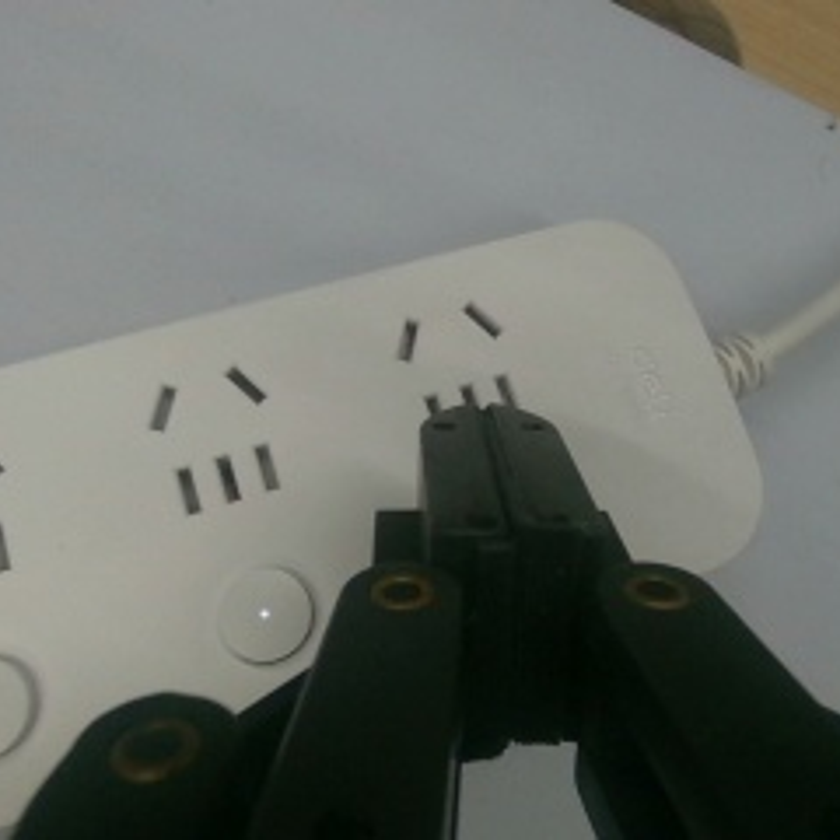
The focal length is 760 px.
Jaw opening for the round white button at (267,610)?
0.015 m
How far away from the viewer does the cream plastic power strip sit?
A: 0.084 m B: 0.059 m C: 0.174 m D: 0.121 m
D
In the actual world, the round white button at (267,610) is how far from the cream plastic power strip at (40,540)?
A: 0.063 m B: 0.038 m C: 0.023 m
B
